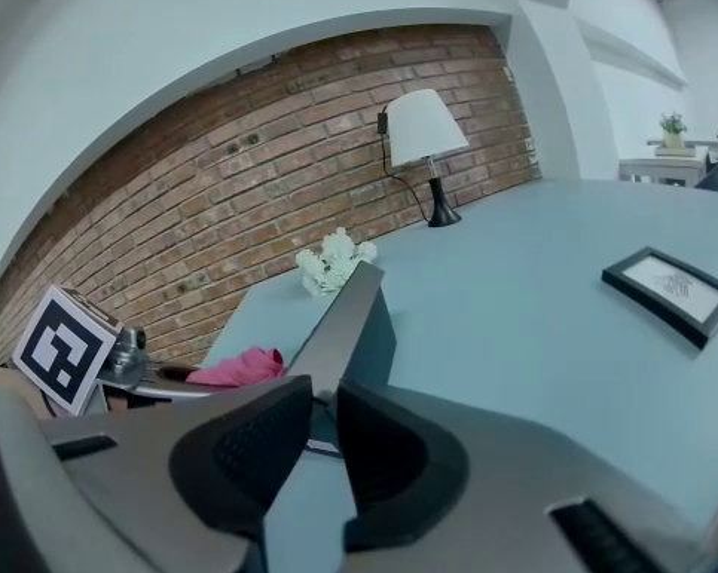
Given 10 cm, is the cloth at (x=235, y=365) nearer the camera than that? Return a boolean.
false
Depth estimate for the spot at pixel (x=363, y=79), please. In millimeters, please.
535 mm
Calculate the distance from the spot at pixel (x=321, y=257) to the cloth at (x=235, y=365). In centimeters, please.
31.6 cm
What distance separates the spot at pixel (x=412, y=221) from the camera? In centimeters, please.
73.0 cm
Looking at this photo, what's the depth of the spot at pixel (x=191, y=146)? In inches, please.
19.5 in
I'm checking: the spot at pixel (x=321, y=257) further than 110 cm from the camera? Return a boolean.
false
